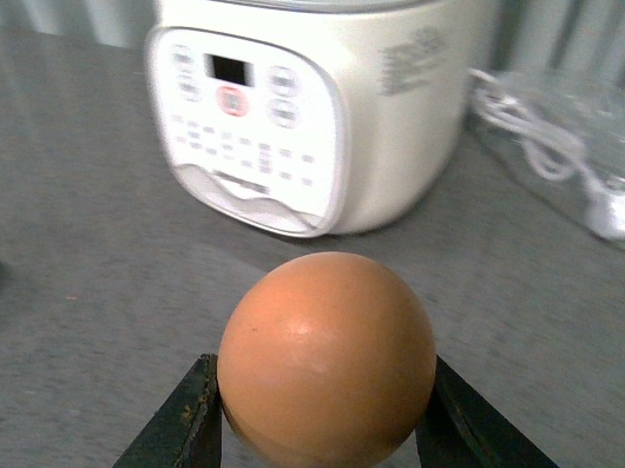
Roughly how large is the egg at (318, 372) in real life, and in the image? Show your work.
True span ≈ 4.1 cm
Edge pixels: (247, 445), (406, 285)
Span in pixels = √((406 − 247)² + (445 − 285)²) = 226 px
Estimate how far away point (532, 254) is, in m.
0.33
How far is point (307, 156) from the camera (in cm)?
27.5
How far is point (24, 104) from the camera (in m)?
0.57
